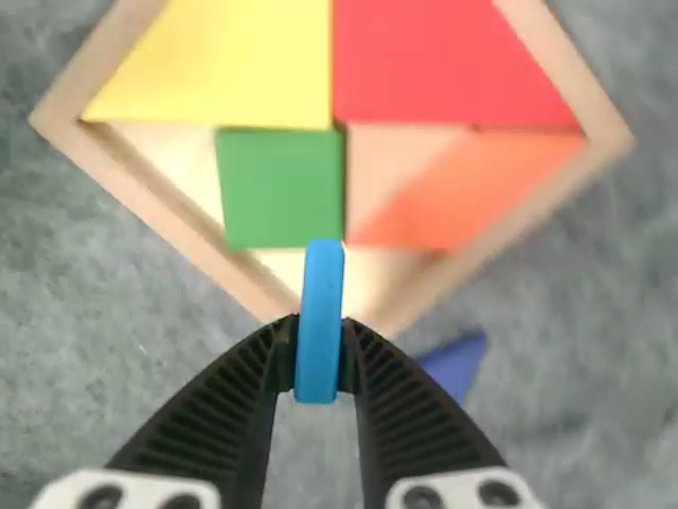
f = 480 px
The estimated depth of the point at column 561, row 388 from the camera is 18.1 centimeters.
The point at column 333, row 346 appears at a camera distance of 11.2 centimeters.
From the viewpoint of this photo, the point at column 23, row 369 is 17.7 centimeters away.
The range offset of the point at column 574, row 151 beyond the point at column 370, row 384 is 3.5 centimeters.
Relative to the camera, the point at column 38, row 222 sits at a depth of 15.5 centimeters.
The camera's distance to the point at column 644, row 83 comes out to 13.7 centimeters.
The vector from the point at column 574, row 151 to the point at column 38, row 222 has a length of 16.5 centimeters.
